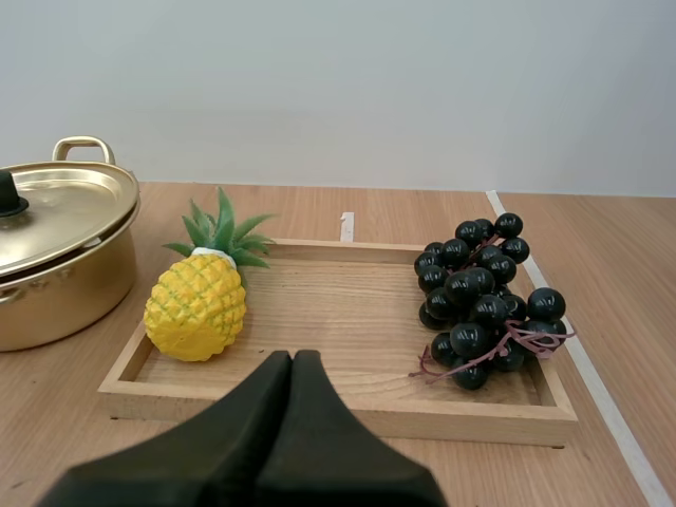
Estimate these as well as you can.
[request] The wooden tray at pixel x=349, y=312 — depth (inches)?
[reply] 11.9
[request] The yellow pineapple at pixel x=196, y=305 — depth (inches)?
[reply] 9.0
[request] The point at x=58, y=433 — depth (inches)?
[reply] 9.1
